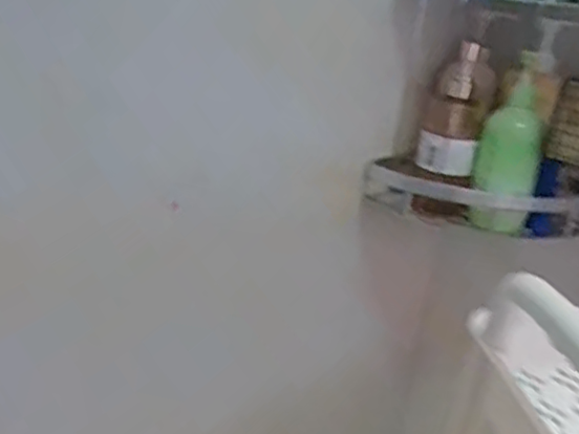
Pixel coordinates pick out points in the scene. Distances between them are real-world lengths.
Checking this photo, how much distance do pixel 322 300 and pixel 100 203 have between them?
49.0 centimetres

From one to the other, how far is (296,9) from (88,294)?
40.7 cm

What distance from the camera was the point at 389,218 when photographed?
103.9 centimetres

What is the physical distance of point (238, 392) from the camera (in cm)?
105.3

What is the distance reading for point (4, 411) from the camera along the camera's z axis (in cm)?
84.2

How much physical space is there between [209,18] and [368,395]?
2.583ft

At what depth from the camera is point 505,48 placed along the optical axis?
2.687 ft

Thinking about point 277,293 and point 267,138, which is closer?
point 267,138

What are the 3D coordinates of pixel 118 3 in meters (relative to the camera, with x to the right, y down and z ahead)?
(-0.110, -0.137, 0.417)

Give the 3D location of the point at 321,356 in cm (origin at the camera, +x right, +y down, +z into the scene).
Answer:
(5.4, 23.7, 110.4)

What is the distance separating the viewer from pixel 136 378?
929mm

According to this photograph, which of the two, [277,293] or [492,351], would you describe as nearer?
[492,351]

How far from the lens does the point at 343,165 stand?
36.73 inches

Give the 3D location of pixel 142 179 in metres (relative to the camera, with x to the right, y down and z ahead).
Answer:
(-0.156, -0.039, 0.687)

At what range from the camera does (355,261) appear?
3.452 ft

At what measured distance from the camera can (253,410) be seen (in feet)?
3.534

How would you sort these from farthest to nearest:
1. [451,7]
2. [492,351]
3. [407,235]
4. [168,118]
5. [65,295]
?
[407,235] → [451,7] → [65,295] → [168,118] → [492,351]

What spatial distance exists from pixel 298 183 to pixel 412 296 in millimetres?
349

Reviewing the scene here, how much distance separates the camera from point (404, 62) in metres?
0.847

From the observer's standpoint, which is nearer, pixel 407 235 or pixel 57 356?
pixel 57 356

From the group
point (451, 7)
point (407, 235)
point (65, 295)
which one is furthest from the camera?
point (407, 235)

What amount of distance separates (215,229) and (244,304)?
6.90 inches

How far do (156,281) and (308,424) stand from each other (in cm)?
43.4
